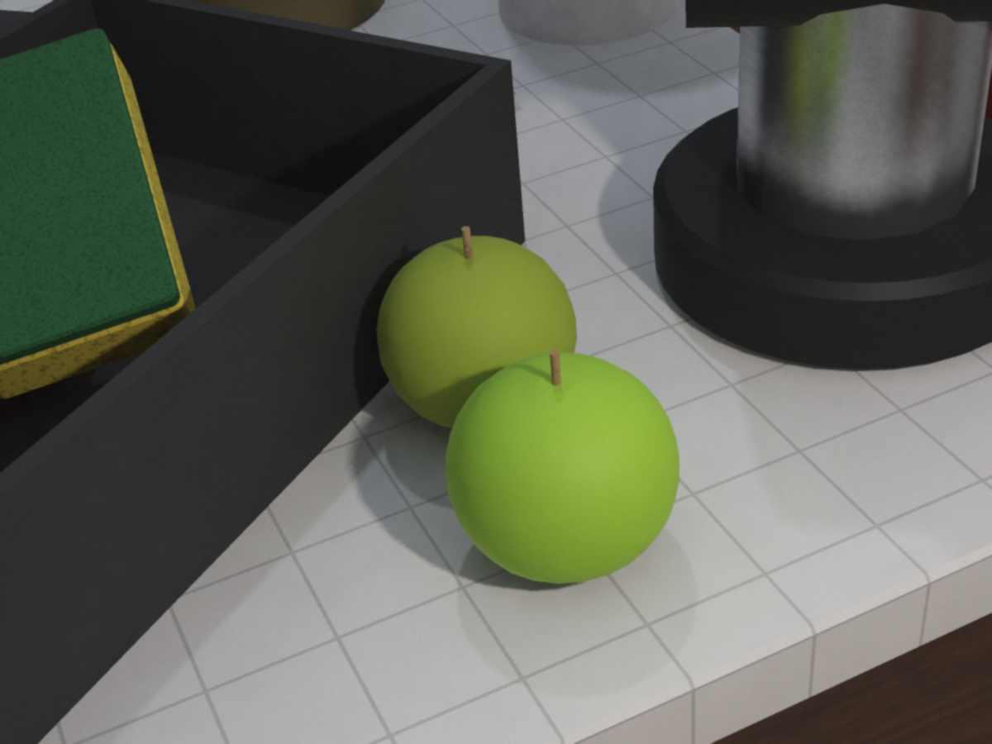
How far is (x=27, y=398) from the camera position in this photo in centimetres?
50.0

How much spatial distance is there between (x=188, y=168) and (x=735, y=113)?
0.752 ft

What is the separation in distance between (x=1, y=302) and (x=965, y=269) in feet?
0.960

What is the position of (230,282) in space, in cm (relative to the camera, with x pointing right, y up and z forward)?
(-7.5, 2.5, 41.5)

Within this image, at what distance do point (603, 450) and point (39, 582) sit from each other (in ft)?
0.482

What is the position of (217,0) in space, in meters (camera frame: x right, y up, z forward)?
(-0.132, 0.177, 0.698)

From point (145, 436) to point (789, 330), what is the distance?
0.681 feet

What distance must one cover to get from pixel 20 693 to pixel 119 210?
0.141 metres

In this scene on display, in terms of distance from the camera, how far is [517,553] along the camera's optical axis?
1.277 ft

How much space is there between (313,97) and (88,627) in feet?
0.810

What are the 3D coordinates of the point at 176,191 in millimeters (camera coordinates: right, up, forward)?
(-131, 74, 603)

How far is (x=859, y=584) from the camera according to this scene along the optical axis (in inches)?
16.02

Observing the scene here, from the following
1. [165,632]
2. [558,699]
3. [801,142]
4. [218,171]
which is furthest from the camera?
[218,171]

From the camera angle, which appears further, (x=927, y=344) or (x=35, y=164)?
(x=927, y=344)

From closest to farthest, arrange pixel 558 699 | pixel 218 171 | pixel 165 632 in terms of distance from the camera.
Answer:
pixel 558 699, pixel 165 632, pixel 218 171

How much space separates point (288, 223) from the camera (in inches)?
22.68

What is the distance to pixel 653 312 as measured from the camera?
1.690ft

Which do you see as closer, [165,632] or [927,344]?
[165,632]

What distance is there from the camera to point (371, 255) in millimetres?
466

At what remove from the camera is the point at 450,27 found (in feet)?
2.343

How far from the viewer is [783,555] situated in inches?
16.45

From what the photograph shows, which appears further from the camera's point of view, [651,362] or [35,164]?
[651,362]

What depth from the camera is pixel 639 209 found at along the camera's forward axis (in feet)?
1.869
